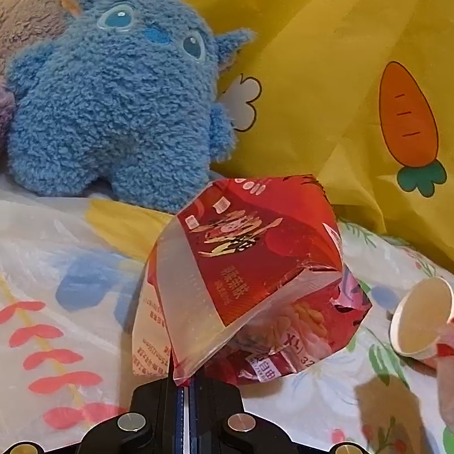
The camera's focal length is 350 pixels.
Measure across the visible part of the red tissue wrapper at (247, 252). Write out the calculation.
Physical size ≈ 9.0 cm
Edge pixels: (244, 179), (253, 381)
Size in pixels = sqrt((253 - 244)^2 + (381 - 179)^2) = 202 px
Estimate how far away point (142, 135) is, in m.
0.24
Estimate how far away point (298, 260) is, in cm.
9.4
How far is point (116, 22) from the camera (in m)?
0.21
